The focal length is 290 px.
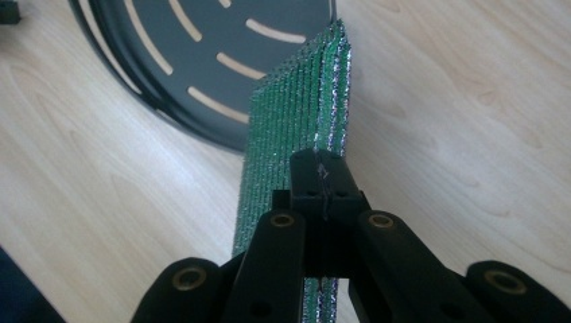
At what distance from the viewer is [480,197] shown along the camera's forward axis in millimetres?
243

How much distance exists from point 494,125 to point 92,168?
1.182 ft

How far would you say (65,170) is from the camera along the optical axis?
276 millimetres

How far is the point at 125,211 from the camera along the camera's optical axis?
10.60 inches

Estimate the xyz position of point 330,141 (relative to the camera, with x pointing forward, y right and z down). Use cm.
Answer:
(11.9, 1.8, -0.8)

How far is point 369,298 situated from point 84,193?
29.4cm

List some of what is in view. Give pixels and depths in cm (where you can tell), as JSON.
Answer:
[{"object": "tray", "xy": [202, 46], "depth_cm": 26.6}, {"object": "board", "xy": [295, 115]}]

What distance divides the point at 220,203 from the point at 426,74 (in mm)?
211

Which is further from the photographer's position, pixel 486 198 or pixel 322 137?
pixel 486 198

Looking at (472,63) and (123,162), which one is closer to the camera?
(472,63)

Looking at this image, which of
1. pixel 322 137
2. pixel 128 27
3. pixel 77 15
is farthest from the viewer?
pixel 128 27

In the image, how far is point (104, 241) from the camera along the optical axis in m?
0.27

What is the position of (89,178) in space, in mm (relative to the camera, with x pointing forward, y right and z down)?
(273, -184, 16)

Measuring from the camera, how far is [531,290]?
54mm

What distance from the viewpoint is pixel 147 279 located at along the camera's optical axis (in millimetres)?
266

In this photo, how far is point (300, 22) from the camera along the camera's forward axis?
258 millimetres

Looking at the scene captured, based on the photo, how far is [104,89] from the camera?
0.900ft

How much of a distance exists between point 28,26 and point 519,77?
449 mm
